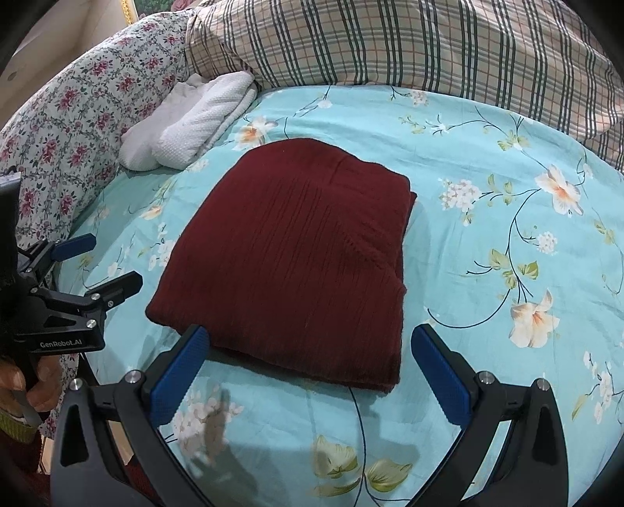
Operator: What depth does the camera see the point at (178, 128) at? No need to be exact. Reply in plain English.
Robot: 407 millimetres or so.
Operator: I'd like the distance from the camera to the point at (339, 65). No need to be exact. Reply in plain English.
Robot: It's 395 millimetres away.
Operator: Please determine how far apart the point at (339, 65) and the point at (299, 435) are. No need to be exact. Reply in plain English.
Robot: Just about 612 millimetres.
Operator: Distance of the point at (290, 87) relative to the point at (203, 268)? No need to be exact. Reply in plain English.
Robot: roughly 508 millimetres
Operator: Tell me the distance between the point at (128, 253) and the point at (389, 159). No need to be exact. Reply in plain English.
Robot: It comes to 442 millimetres.
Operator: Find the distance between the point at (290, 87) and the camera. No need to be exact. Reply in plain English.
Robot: The point at (290, 87) sits about 474 millimetres away.
